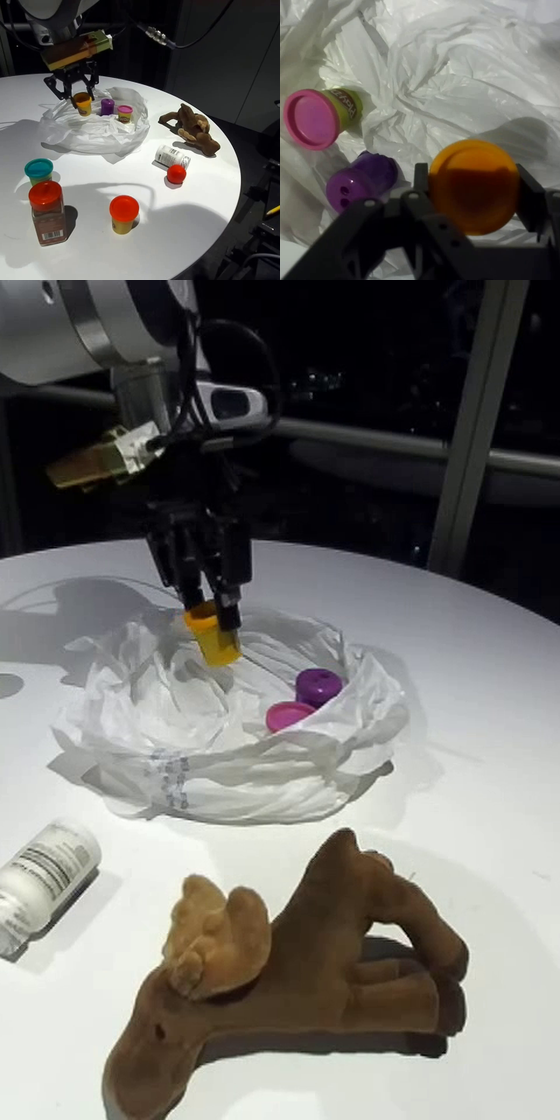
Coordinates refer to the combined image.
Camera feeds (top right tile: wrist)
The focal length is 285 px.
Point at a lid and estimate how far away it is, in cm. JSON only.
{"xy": [474, 155], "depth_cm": 15.3}
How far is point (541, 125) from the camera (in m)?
0.215
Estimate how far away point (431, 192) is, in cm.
15.1
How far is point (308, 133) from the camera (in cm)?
23.6
